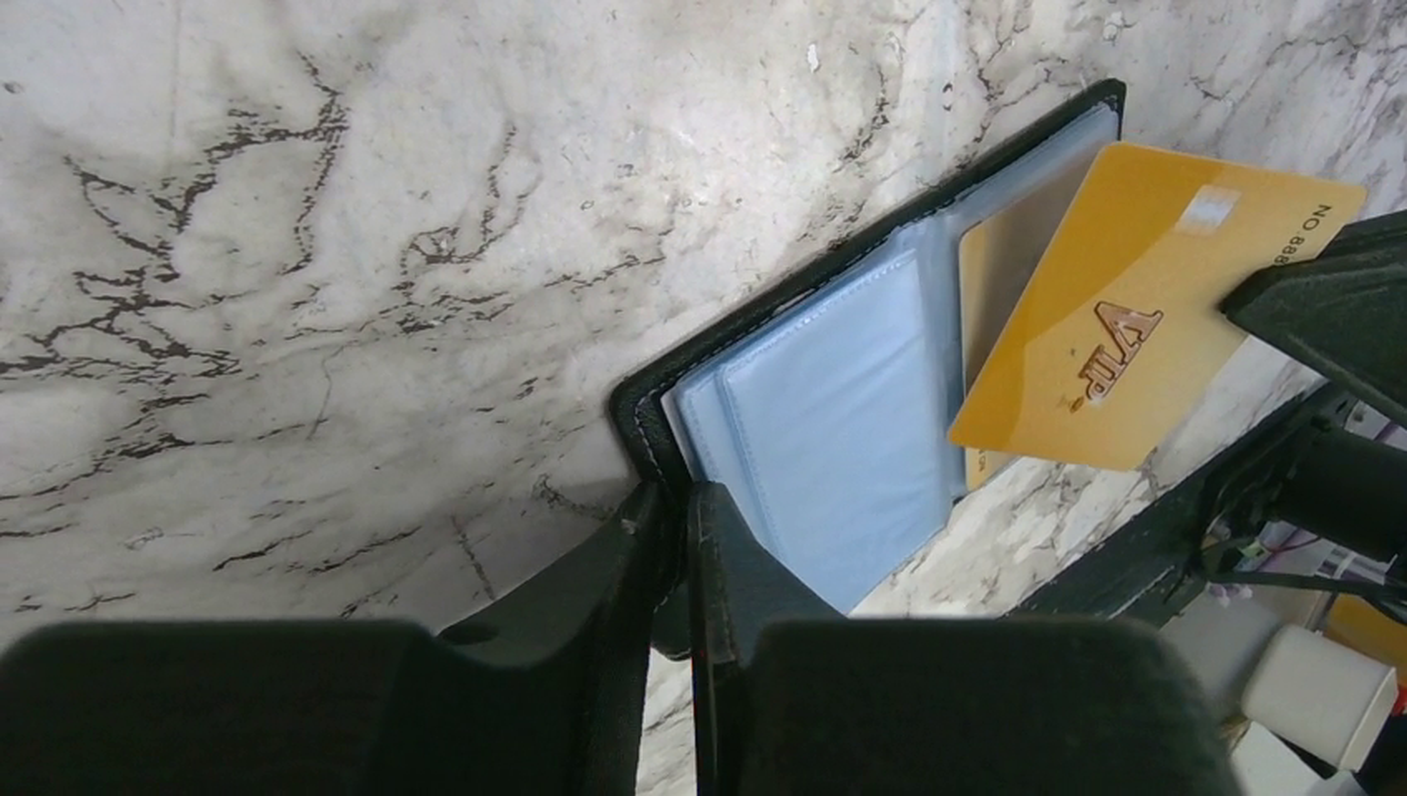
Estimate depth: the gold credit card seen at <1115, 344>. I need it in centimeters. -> About 16.8 cm.
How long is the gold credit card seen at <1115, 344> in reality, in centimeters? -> About 8.2 cm.
